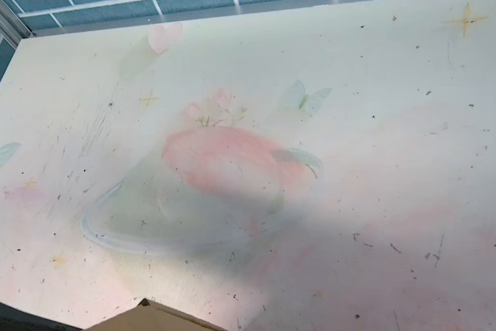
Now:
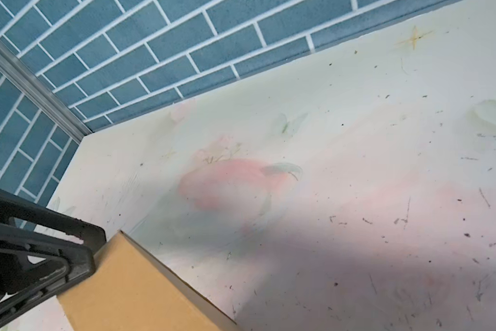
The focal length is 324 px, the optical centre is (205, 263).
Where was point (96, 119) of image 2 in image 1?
[37, 16]
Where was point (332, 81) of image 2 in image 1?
[363, 52]
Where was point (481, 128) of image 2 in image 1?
out of view
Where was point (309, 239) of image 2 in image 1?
[329, 256]
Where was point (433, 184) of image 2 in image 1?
[470, 219]
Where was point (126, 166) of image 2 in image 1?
[89, 102]
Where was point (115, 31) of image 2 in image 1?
out of view
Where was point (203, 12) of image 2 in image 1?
out of view
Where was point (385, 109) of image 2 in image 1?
[425, 110]
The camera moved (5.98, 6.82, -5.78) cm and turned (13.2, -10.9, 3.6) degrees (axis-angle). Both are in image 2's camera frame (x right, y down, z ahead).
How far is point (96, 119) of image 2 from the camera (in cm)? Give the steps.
Same point in image 1: (37, 16)
Lens distortion: small, but non-square pixels can throw off triangulation
Estimated depth ≈ 74.4 cm
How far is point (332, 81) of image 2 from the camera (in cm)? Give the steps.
Same point in image 1: (363, 52)
Lens distortion: small, but non-square pixels can throw off triangulation
Estimated depth ≈ 38.4 cm
